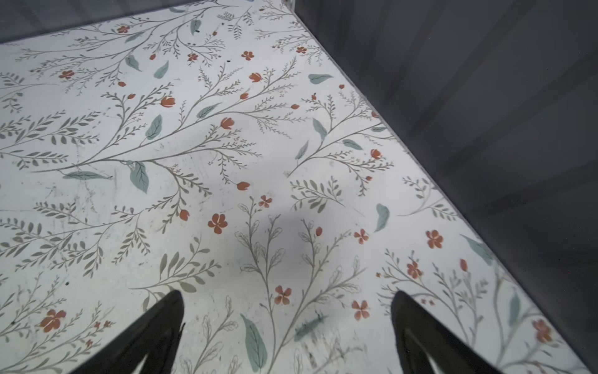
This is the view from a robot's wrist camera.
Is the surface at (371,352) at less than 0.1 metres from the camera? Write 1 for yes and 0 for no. 0
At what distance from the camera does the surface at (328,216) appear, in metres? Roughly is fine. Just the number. 0.20
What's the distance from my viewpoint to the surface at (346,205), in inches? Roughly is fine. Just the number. 8
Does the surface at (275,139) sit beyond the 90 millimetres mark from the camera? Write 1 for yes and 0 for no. 1
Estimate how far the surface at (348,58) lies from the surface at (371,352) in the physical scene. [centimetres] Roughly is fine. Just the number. 34
